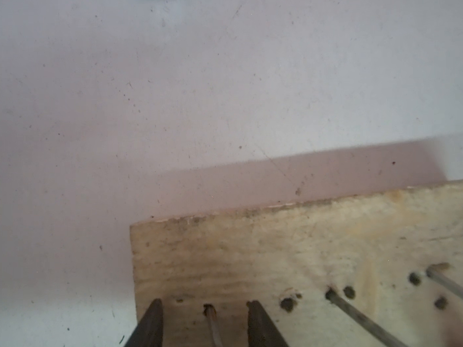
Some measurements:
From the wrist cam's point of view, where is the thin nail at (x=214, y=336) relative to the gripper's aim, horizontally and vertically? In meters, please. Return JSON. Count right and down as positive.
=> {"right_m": 0.004, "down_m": 0.004}
